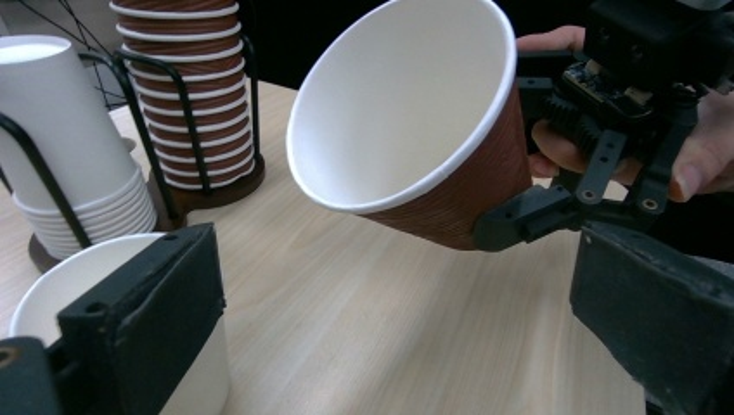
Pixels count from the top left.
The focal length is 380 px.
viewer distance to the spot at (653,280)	62 millimetres
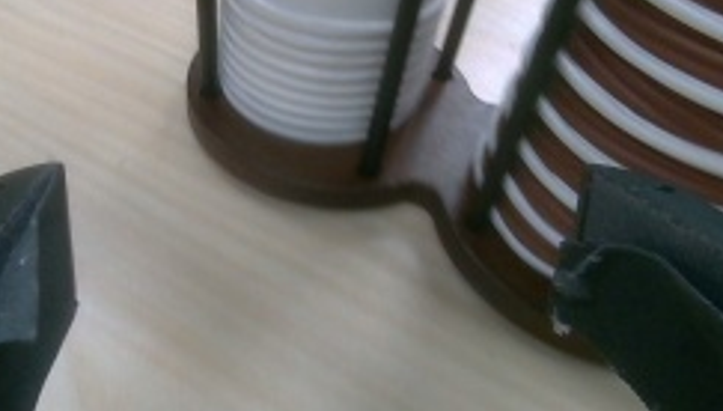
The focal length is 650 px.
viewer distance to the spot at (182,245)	197 millimetres
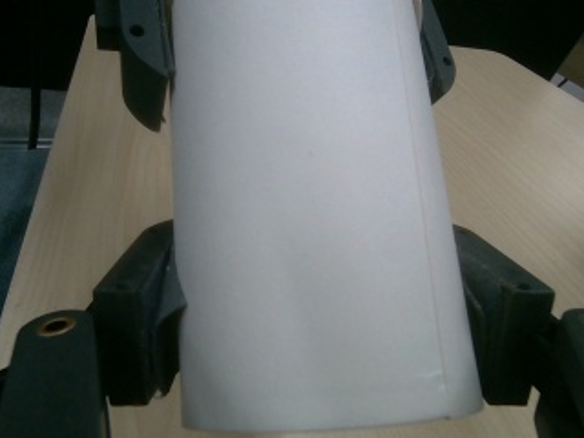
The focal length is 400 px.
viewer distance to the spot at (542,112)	467 millimetres
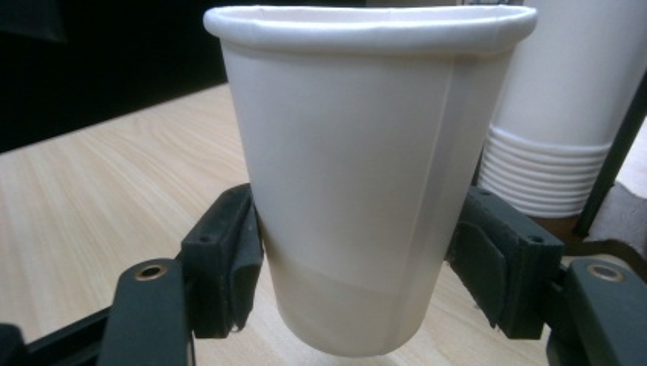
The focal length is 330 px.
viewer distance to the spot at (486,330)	157 millimetres
